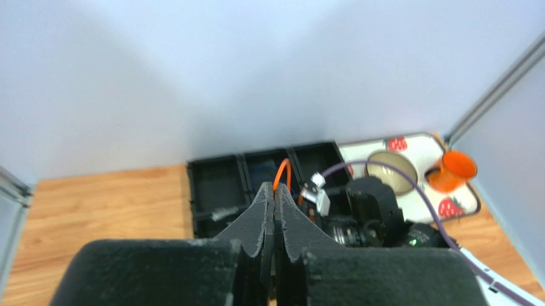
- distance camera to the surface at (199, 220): 54.8 cm.
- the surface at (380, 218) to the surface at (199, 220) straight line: 34.0 cm.
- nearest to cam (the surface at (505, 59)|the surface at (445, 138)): The surface at (505, 59).
